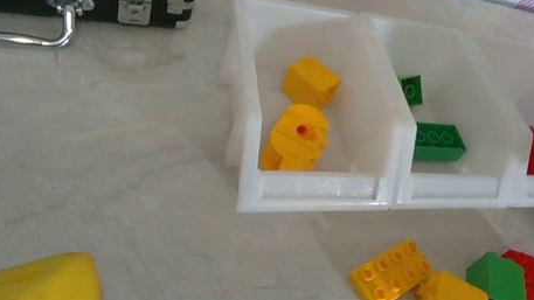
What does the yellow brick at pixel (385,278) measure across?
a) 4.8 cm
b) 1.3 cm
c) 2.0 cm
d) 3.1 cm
d)
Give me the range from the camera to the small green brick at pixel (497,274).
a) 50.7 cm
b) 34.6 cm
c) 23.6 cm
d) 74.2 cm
b)
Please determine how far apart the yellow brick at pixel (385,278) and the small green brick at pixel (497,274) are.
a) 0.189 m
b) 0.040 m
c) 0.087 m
c)
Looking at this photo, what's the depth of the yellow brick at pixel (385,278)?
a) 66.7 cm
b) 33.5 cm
b)
